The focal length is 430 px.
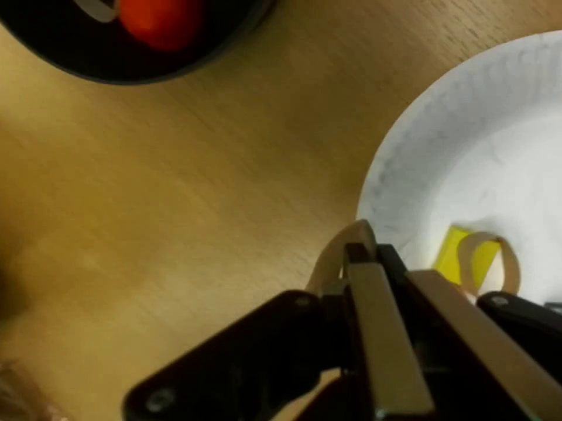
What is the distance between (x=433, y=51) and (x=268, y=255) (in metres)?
0.161

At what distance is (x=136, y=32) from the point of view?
232 millimetres

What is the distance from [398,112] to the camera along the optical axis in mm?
255

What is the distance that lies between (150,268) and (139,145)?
87mm

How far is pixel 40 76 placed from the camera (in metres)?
0.292

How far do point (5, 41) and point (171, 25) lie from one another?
0.461ft

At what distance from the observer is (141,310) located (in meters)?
0.318

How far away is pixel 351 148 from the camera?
265 millimetres

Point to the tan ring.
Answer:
(335,256)

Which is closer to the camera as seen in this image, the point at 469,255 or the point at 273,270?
the point at 469,255

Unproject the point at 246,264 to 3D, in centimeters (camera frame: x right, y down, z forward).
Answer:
(-2.4, 3.7, 29.5)

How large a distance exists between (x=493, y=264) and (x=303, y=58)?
6.74 inches

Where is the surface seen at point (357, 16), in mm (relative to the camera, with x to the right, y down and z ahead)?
(44, -113, 248)

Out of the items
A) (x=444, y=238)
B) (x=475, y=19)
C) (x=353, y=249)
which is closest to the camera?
(x=353, y=249)

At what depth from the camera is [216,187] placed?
28.7cm

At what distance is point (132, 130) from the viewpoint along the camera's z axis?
11.36 inches

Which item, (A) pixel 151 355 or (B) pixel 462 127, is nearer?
(B) pixel 462 127

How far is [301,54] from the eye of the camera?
258 mm
